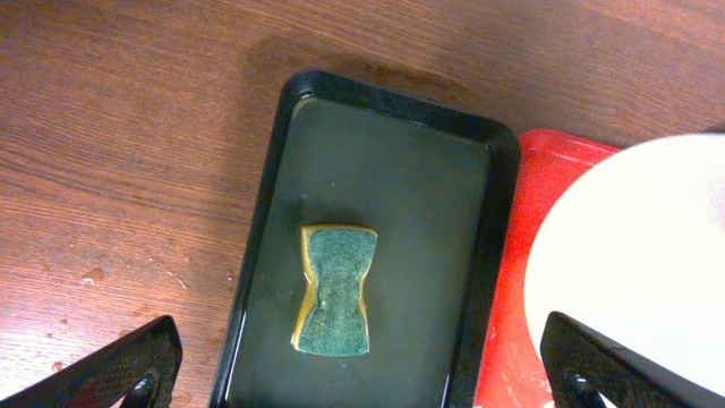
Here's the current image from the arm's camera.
Give me the fingertip distance to the red tray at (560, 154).
~12.3 inches

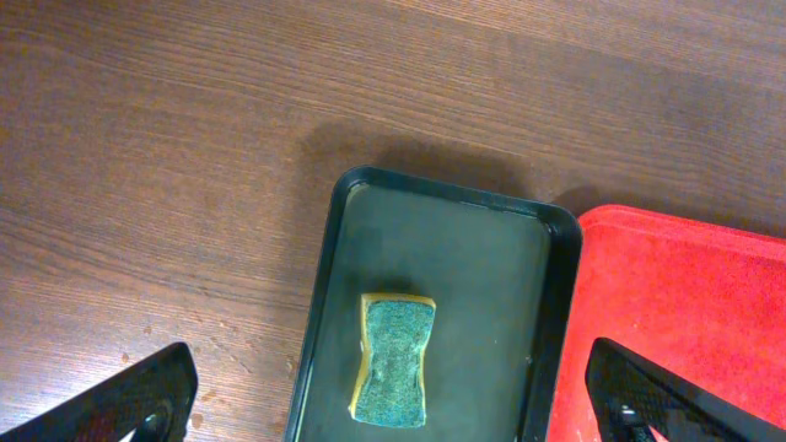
Give me the fingertip distance to the sponge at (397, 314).
~8.0 inches

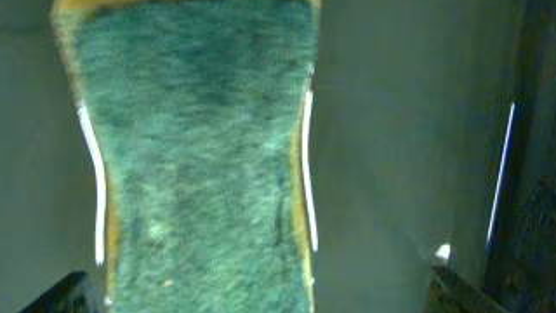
Give me the fingertip distance to the sponge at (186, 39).
~2.1 inches

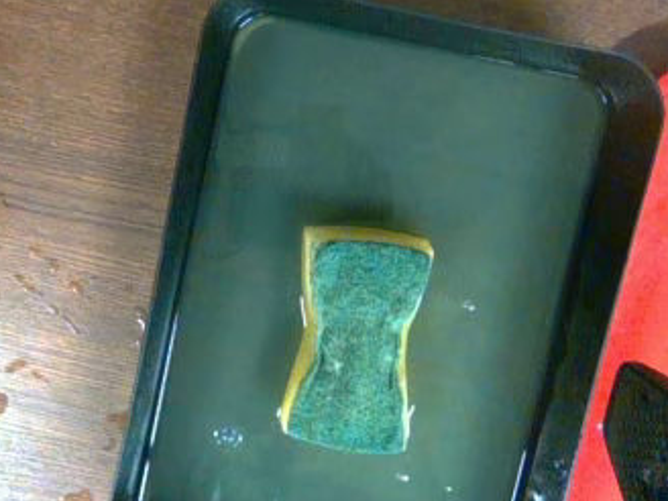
Give me the fingertip distance to the sponge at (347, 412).
~8.1 inches

